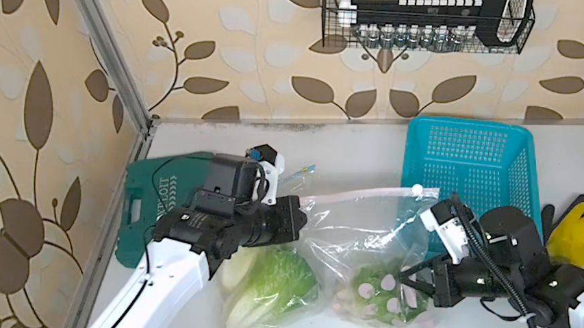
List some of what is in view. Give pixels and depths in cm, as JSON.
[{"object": "socket set black holder", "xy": [498, 11], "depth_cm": 84.9}]
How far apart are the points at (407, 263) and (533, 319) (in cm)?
22.3
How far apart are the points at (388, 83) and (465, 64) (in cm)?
17.9
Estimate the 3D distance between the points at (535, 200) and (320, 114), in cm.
55.4
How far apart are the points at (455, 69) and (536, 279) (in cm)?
62.0
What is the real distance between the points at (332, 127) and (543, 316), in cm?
73.8
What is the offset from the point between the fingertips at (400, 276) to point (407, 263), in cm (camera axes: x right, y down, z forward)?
1.0, -2.3, -1.0
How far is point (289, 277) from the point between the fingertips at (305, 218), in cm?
11.6
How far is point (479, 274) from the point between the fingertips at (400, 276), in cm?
13.9
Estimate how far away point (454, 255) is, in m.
0.72
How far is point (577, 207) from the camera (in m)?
1.02
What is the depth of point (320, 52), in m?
1.11
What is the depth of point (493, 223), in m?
0.65
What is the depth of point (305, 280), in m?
0.86
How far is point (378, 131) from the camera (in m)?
1.23
